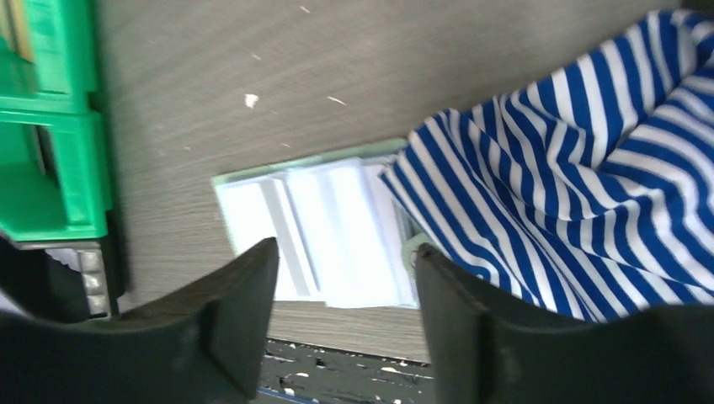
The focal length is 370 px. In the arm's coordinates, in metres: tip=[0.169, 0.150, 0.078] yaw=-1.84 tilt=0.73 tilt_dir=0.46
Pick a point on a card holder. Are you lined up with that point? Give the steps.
Card holder: pixel (307, 228)
Going straight down, the gripper lands at: (400, 208)
Error right in the picture ≈ -0.062 m
Error up in the picture ≈ -0.026 m
Picture right, in the arm's axes = (cos(yaw), sin(yaw)) = (cos(-1.84), sin(-1.84)) = (-0.266, -0.964)
Picture up, in the arm's axes = (-sin(yaw), cos(yaw)) = (0.964, -0.266)
Move = error right * picture right + error up * picture up = -0.062 * (-0.266, -0.964) + (-0.026) * (0.964, -0.266) = (-0.009, 0.067) m
Goal = tip + move = (0.169, 0.150) + (-0.009, 0.067) = (0.160, 0.217) m
Length of the move = sqrt((-0.009)^2 + 0.067^2) = 0.068 m
Lined up (within 0.02 m)? 0.068 >= 0.02, so no
